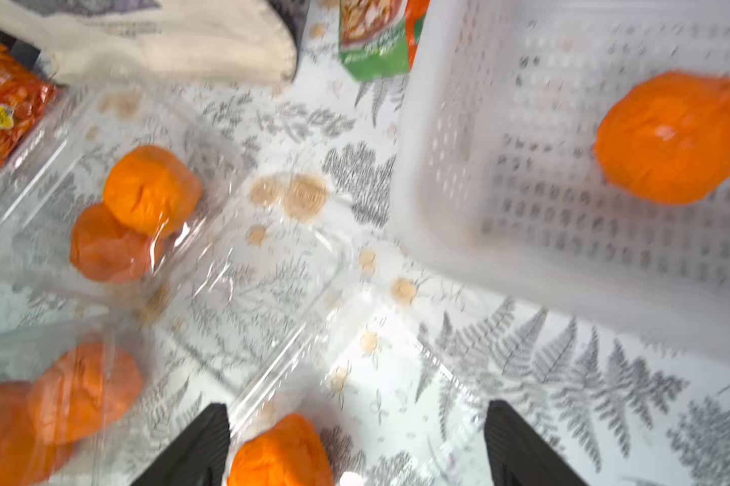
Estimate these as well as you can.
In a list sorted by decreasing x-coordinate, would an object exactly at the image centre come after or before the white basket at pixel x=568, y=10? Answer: after
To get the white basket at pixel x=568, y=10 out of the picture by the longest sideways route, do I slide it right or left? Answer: left
